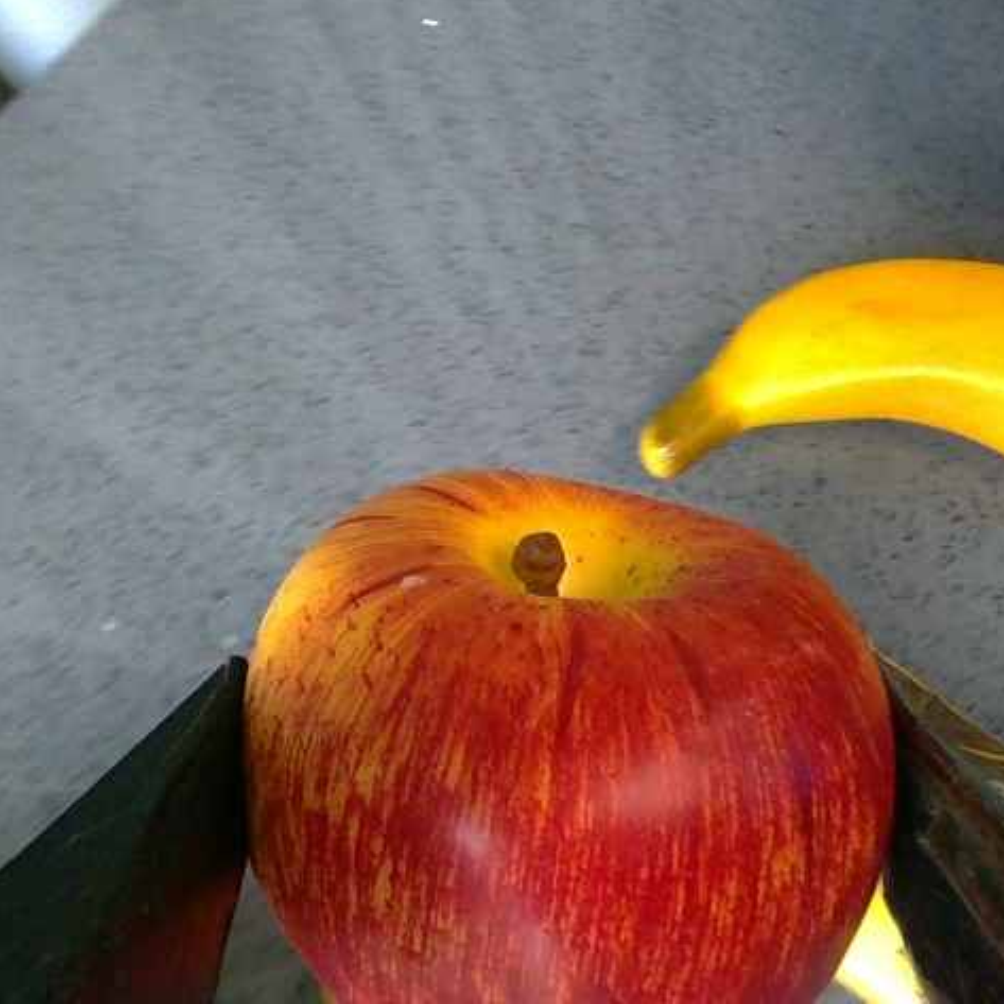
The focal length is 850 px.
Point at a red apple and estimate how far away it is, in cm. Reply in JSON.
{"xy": [610, 790], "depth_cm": 6.9}
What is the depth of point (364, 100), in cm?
33.6
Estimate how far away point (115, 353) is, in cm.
32.0
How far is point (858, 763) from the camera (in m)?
0.08
